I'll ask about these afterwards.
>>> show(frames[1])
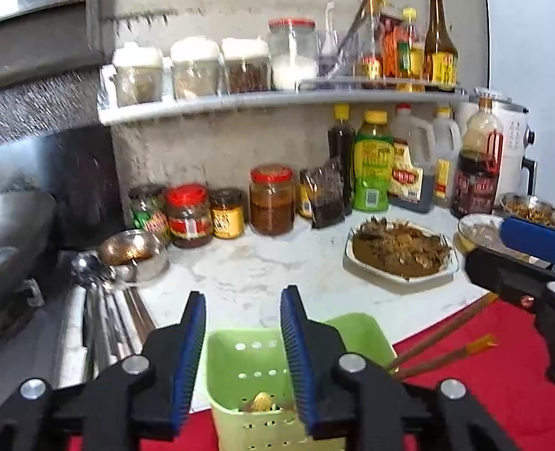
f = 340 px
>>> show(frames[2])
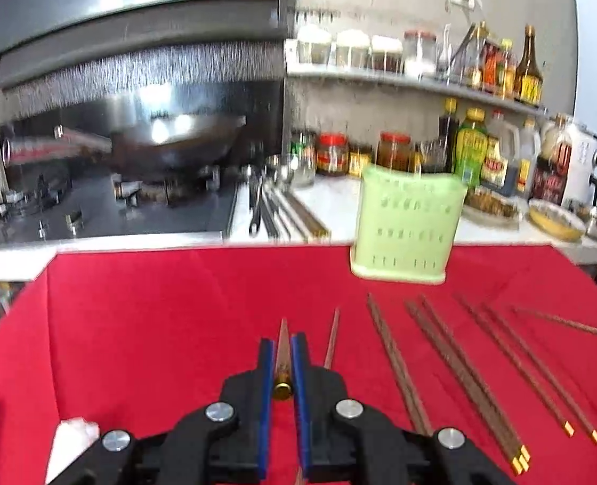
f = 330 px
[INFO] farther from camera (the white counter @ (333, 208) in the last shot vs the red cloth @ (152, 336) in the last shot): the white counter
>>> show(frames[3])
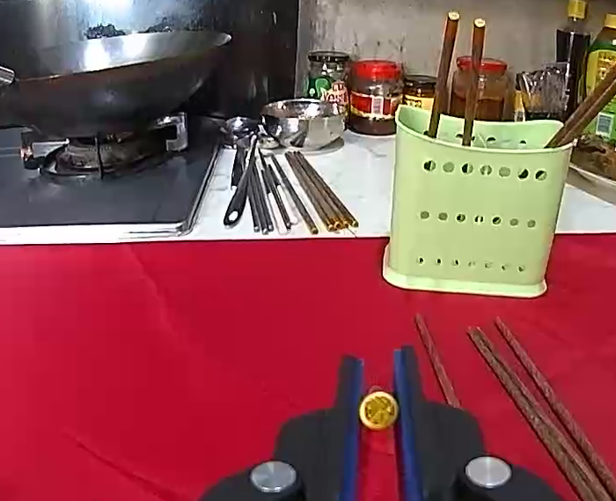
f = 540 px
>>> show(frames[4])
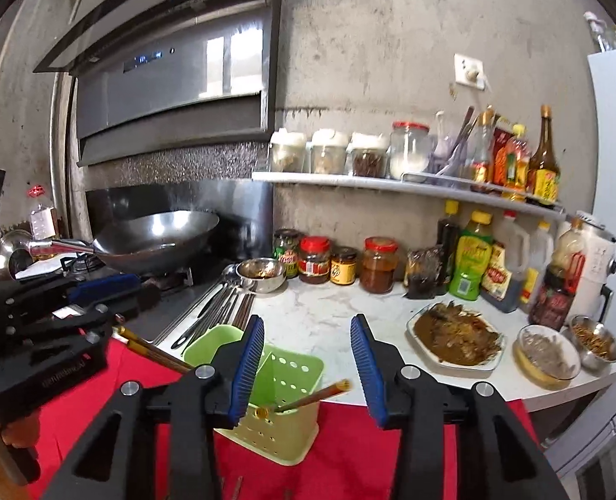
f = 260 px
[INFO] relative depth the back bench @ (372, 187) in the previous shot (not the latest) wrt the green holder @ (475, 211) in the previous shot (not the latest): 25.6 centimetres
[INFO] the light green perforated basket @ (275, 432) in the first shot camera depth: 22.0 centimetres
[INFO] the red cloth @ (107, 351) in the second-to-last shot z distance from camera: 36.7 centimetres
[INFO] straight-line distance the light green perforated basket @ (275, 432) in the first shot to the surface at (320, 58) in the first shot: 59.6 centimetres
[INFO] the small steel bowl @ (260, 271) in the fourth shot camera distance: 65.7 centimetres
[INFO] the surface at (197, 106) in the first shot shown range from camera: 48.9 centimetres
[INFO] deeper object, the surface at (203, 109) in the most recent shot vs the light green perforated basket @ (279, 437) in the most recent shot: the surface at (203, 109) in the most recent shot
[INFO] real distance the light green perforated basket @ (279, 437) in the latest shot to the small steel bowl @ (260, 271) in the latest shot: 47.3 centimetres
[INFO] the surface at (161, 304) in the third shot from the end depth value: 36.9 centimetres
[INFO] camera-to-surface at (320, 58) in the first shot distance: 58.0 centimetres
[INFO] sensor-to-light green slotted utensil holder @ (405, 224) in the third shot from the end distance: 40.8 centimetres
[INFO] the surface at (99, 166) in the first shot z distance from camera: 57.9 centimetres
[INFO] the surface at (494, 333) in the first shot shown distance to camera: 40.8 centimetres
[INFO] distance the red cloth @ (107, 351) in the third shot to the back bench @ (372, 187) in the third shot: 39.9 centimetres
